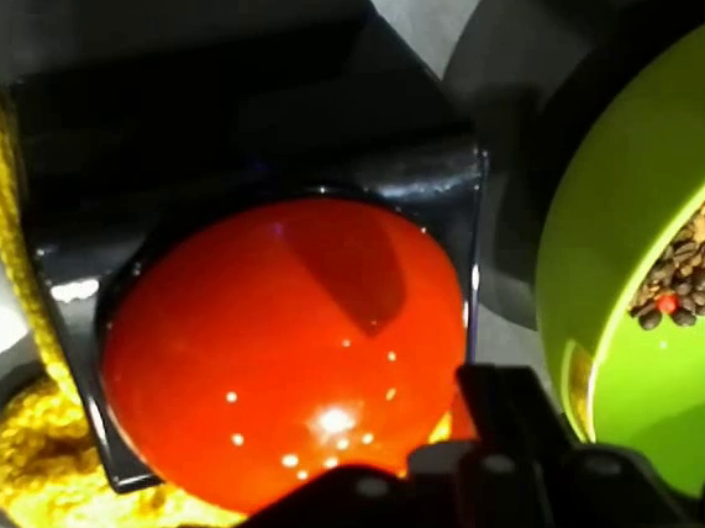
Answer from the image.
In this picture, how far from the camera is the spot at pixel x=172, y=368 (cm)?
It's about 19.1 centimetres away.
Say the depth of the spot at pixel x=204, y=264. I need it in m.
Close to 0.191 metres.
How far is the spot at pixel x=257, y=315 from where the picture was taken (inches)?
7.4 inches.
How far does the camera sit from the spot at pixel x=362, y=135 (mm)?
I'd say 214 millimetres.
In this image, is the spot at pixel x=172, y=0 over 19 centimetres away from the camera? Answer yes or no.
yes
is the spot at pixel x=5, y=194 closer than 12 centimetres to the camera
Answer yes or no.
no
